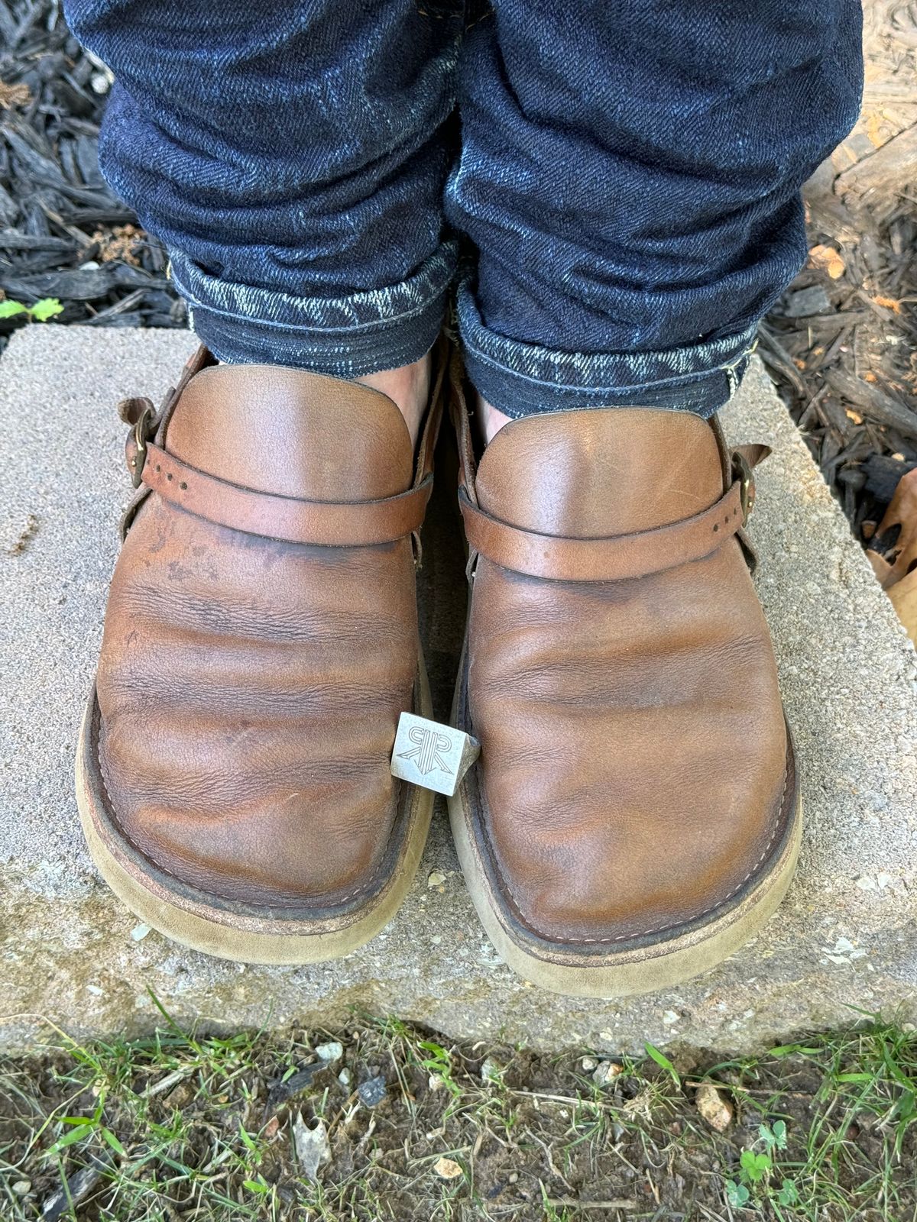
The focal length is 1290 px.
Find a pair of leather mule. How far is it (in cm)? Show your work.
Pixel: (336, 657)
Endpoints: (107, 614), (792, 761)
Size in the image = √((792 - 107)² + (761 - 614)²) = 701 px
Actual size ≈ 22.6 cm
Distance = focal length · actual size / size in the image = 1290 · 22.6 / 701 = 41.6 cm
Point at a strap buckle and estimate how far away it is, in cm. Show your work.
Pixel: (140, 431)
Endpoints: (138, 397), (138, 486)
Size in the image = 486 - 397 = 89 px
Actual size ≈ 3.1 cm
Distance = focal length · actual size / size in the image = 1290 · 3.1 / 89 = 44.9 cm
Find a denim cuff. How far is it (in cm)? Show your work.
Pixel: (597, 373)
Endpoints: (464, 363), (739, 380)
Size in the image = √((739 - 464)² + (380 - 363)²) = 276 px
Actual size ≈ 9.0 cm
Distance = focal length · actual size / size in the image = 1290 · 9.0 / 276 = 42.1 cm
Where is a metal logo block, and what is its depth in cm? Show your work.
Pixel: (432, 754)
Endpoints: (395, 739), (468, 767)
Size in the image = √((468 - 395)² + (767 - 739)²) = 78 px
Actual size ≈ 2.6 cm
Distance = focal length · actual size / size in the image = 1290 · 2.6 / 78 = 43.0 cm
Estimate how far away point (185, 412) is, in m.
0.425
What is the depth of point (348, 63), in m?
0.356
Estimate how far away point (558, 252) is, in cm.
38.9
